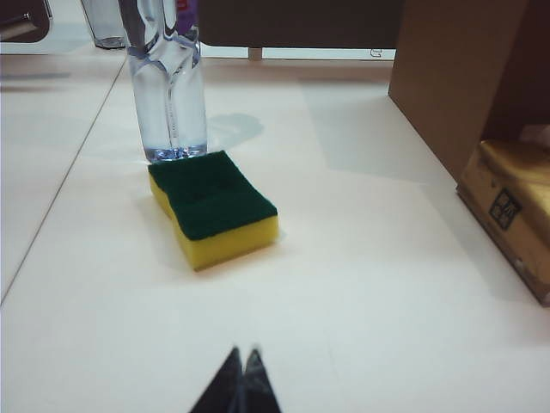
how far till the fingertips are even with the upright brown cardboard box located at <460, 77>
Measure in cm.
32.1

Sideways adjustment for the upright brown cardboard box located at <460, 77>, in cm? Positive means right.
17.4

Would a move to the left bring the gripper in line with the sponge located at <213, 207>? Answer yes or no.
Yes

How far in front of the tool tip does the sponge located at <213, 207> sit along the gripper's axis, ignoring sideways offset, in cm?
18.7

